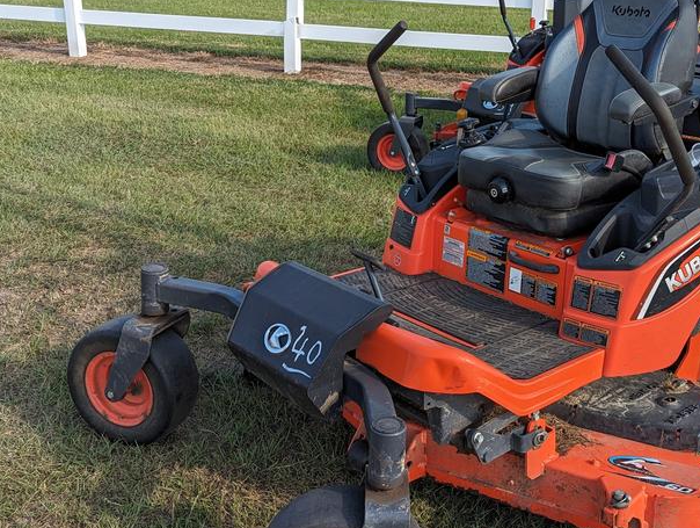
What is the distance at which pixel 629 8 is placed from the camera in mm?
3659

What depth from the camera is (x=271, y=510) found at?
140 inches

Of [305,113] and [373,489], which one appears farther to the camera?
[305,113]

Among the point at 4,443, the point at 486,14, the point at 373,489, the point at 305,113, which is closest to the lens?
the point at 373,489

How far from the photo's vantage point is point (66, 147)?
7.86 metres

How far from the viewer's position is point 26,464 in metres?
3.88

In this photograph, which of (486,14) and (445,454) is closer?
(445,454)

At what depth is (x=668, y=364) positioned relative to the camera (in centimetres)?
338

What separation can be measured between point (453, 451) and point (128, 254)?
10.0ft

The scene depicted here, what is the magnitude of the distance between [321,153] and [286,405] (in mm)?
3776

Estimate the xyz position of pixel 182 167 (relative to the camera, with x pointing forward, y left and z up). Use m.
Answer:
(7.35, 1.13, 0.66)

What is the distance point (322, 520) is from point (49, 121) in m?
6.59

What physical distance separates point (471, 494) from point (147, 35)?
1043 cm

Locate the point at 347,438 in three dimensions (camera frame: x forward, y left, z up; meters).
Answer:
(3.90, 0.01, -0.63)

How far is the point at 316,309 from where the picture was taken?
9.93 feet

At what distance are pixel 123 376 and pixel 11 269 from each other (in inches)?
83.3

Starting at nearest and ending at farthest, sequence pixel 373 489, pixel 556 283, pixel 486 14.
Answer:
pixel 373 489
pixel 556 283
pixel 486 14

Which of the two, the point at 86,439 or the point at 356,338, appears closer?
the point at 356,338

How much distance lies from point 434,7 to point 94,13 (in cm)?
564

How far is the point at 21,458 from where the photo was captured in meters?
3.92

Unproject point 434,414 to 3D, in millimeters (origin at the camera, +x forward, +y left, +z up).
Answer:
(3044, -243, -430)

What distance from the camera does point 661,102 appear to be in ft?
9.28

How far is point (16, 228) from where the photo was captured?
6.21 m
